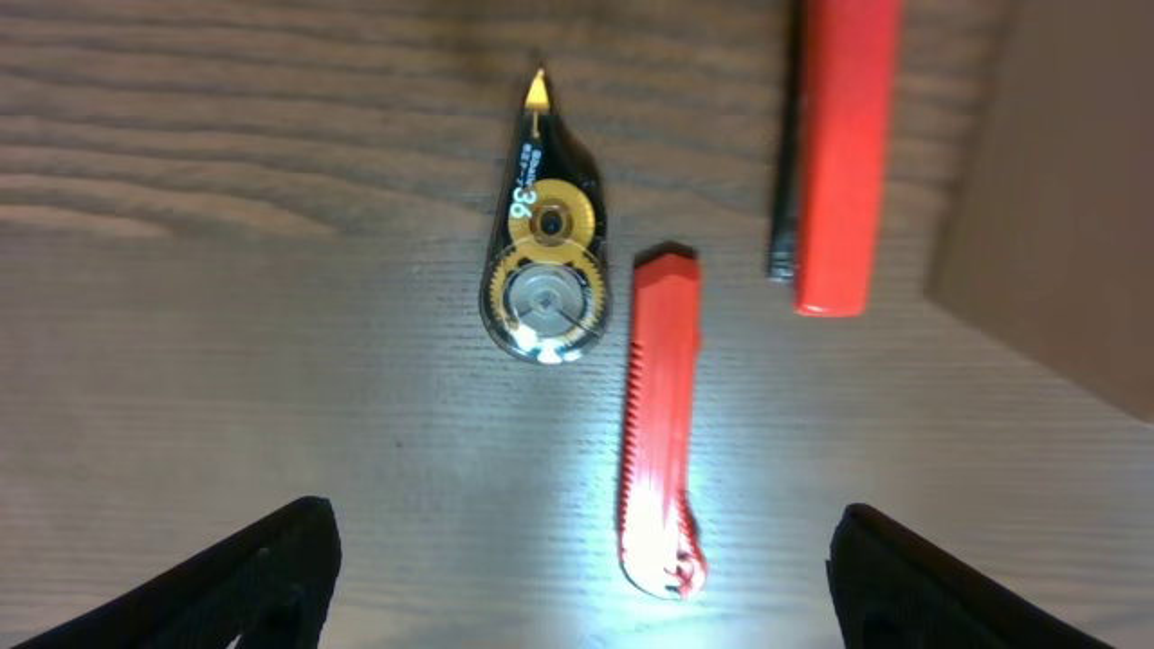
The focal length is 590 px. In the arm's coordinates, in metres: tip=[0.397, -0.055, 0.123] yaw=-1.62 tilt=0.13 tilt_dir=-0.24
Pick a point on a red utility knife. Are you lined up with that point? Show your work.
Red utility knife: at (662, 561)
Where the gripper would land: (570, 311)
Error right in the picture ≈ 0.039 m
Error up in the picture ≈ -0.108 m
Picture right, in the arm's axes = (cos(yaw), sin(yaw)) = (cos(-1.62), sin(-1.62)) = (-0.049, -0.999)
Picture up, in the arm's axes = (-sin(yaw), cos(yaw)) = (0.999, -0.049)
Move = error right · picture right + error up · picture up = 0.039 · (-0.049, -0.999) + (-0.108) · (0.999, -0.049) = (-0.110, -0.034) m
Goal = tip + move = (0.397, -0.055) + (-0.110, -0.034) = (0.287, -0.089) m
Distance to move = √((-0.110)² + (-0.034)²) = 0.115 m
Lined up (within 0.02 m)? 0.115 ≥ 0.02, so no
